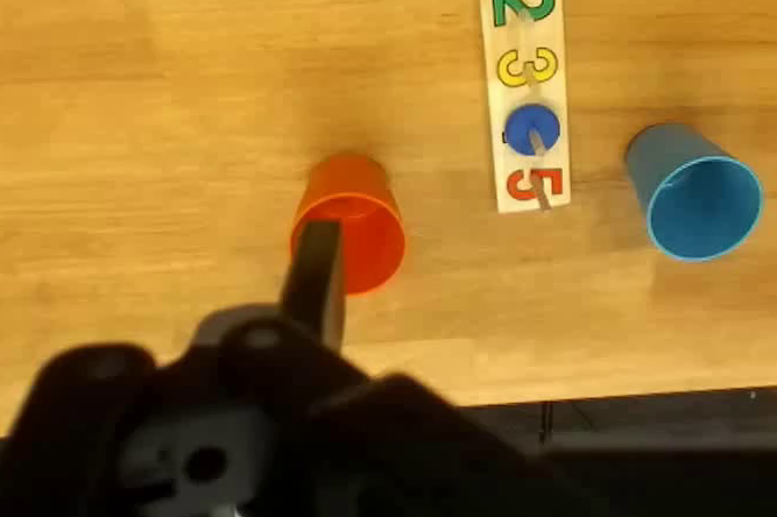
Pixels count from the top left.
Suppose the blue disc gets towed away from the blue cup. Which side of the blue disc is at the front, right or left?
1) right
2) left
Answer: 2
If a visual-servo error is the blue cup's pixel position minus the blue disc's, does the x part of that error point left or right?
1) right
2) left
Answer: 1
